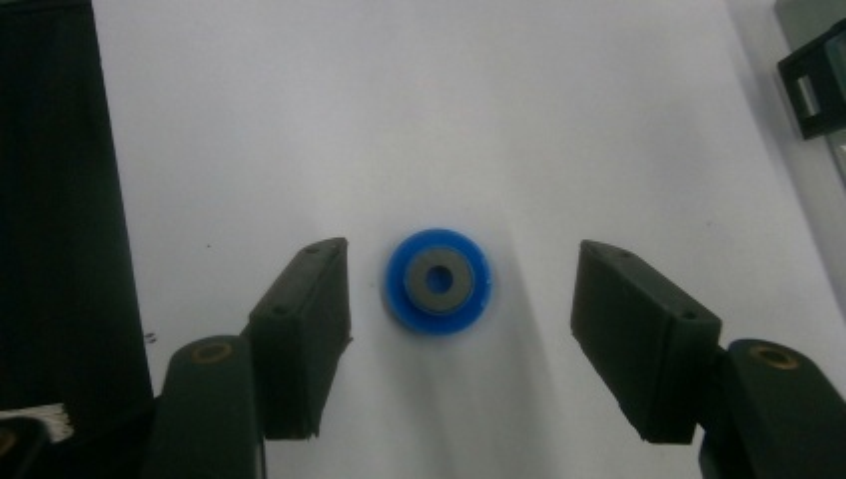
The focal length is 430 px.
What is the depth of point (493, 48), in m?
0.14
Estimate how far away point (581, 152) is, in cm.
13.5
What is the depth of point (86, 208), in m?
0.12
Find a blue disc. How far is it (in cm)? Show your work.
Pixel: (439, 284)
Endpoints: (386, 282), (491, 282)
Apparent size = 491 - 386 = 105 px
True size: about 2.9 cm
Distance = focal length * true size / apparent size = 430 * 2.9 / 105 = 11.9 cm
